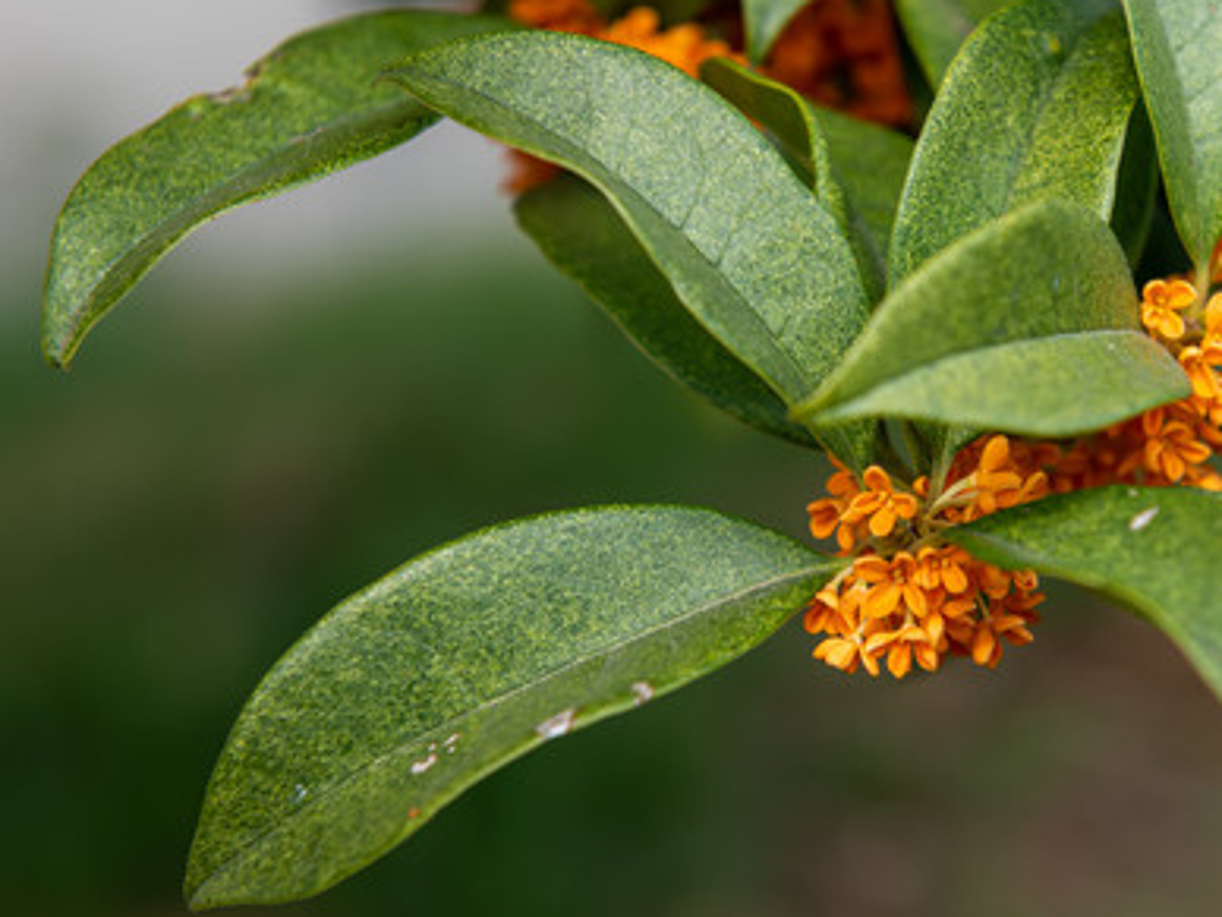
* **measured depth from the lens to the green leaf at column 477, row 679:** 0.277 m
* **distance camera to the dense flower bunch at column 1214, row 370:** 0.295 m
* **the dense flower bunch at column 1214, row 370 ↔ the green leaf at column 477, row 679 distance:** 0.098 m
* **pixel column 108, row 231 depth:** 0.294 m
